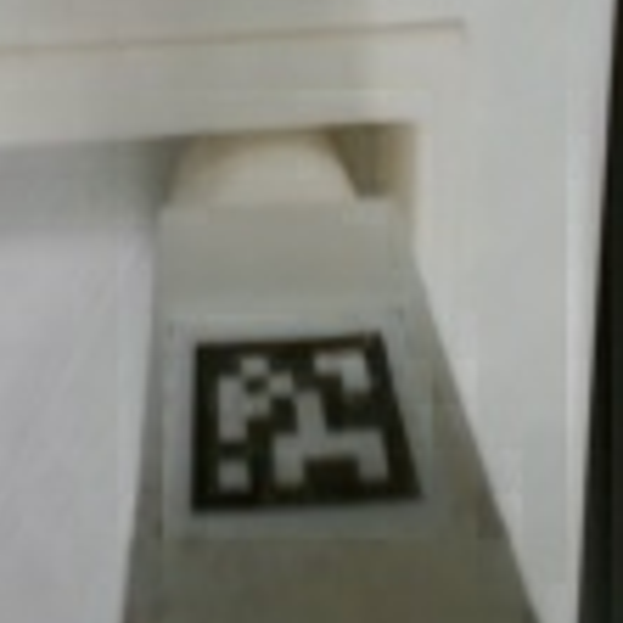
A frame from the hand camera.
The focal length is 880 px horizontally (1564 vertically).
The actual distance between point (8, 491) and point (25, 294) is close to 2.1cm.
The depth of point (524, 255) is 12.7cm.
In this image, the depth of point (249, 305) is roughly 9.6cm.
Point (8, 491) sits 15.2cm from the camera.
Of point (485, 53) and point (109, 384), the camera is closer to point (485, 53).
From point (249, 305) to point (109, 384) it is 6.2cm.
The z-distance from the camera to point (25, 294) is 14.5cm.
